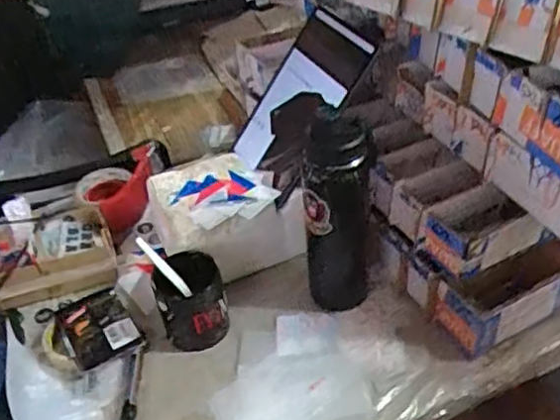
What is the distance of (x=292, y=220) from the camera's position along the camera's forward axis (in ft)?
3.022

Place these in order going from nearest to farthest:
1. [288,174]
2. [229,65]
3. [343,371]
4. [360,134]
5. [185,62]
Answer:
[360,134] → [343,371] → [288,174] → [229,65] → [185,62]

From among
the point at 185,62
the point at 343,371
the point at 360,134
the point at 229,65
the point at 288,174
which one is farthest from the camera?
the point at 185,62

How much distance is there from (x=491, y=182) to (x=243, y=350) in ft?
1.225

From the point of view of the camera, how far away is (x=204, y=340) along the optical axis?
823mm

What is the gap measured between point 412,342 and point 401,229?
146 mm

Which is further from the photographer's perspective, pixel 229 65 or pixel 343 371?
pixel 229 65

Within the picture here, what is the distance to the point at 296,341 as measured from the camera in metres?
0.816

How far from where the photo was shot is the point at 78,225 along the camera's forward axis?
967 millimetres

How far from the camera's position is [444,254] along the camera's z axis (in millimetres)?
747

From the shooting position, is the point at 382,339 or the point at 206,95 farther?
the point at 206,95

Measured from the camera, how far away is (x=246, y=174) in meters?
0.904

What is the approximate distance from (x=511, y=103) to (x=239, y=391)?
45.7cm

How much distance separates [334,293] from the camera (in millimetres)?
872

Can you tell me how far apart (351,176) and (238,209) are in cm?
18.1

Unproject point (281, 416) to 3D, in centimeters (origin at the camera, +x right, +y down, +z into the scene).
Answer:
(0.3, 23.8, 72.8)

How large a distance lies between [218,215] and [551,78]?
0.437 m

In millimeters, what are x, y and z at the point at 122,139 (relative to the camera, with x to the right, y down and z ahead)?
(-373, -169, 1522)

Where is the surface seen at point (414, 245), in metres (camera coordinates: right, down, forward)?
(0.169, 0.044, 0.783)

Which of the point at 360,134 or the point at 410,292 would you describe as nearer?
the point at 360,134

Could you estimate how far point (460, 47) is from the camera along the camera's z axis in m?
0.738

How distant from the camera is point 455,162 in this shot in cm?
81.5

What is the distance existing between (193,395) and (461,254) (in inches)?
14.23
